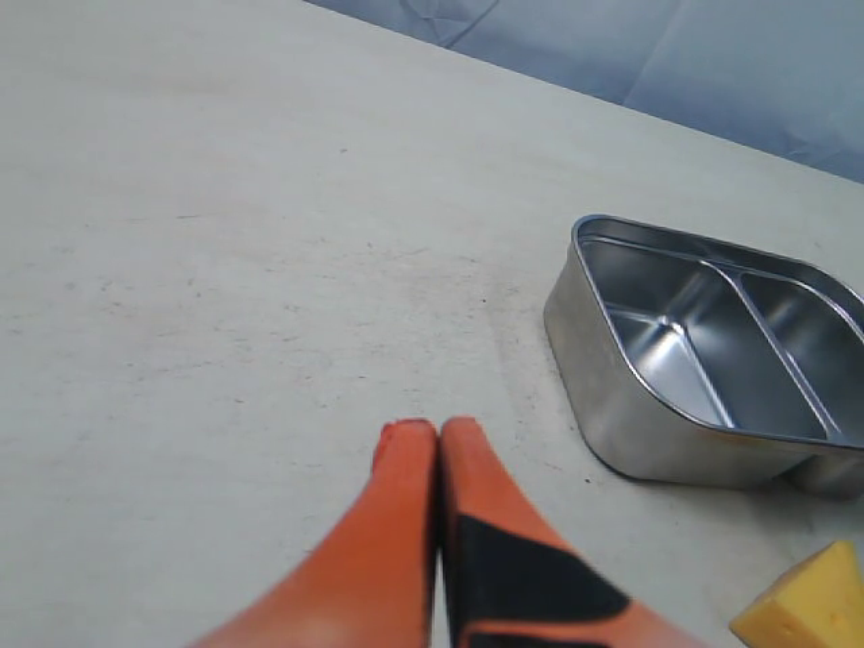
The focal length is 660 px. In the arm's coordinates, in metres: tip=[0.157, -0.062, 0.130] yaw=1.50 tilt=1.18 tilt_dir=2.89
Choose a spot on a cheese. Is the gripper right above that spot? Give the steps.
Cheese: pixel (807, 608)
Spot straight below the gripper: below the picture
Gap right in the picture ≈ 0.207 m
Gap up in the picture ≈ 0.040 m
Picture right, in the arm's axes = (cos(yaw), sin(yaw)) = (cos(1.50), sin(1.50)) = (0.071, 0.997)
Picture up, in the arm's axes = (-sin(yaw), cos(yaw)) = (-0.997, 0.071)
Move = gap right * picture right + gap up * picture up = 0.207 * (0.071, 0.997) + 0.040 * (-0.997, 0.071) = (-0.025, 0.209) m
Target = tip + move = (0.157, -0.062) + (-0.025, 0.209) = (0.132, 0.147) m
Distance to move = sqrt((-0.025)^2 + 0.209^2) = 0.210 m
Lined up (within 0.02 m)? 0.210 >= 0.02, so no
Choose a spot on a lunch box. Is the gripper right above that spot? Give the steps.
Lunch box: pixel (609, 393)
Spot straight below the gripper: below the picture
Gap right in the picture ≈ 0.128 m
Gap up in the picture ≈ 0.120 m
Picture right, in the arm's axes = (cos(yaw), sin(yaw)) = (cos(1.50), sin(1.50)) = (0.071, 0.997)
Picture up, in the arm's axes = (-sin(yaw), cos(yaw)) = (-0.997, 0.071)
Move = gap right * picture right + gap up * picture up = 0.128 * (0.071, 0.997) + 0.120 * (-0.997, 0.071) = (-0.111, 0.136) m
Target = tip + move = (0.157, -0.062) + (-0.111, 0.136) = (0.046, 0.074) m
Distance to move = sqrt((-0.111)^2 + 0.136^2) = 0.176 m
Lined up (within 0.02 m)? 0.176 >= 0.02, so no
